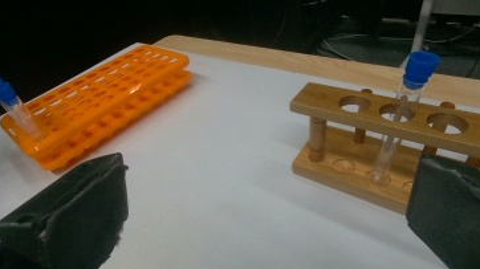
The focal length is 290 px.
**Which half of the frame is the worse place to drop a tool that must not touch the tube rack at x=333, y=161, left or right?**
Right.

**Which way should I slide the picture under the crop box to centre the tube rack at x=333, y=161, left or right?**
Left.

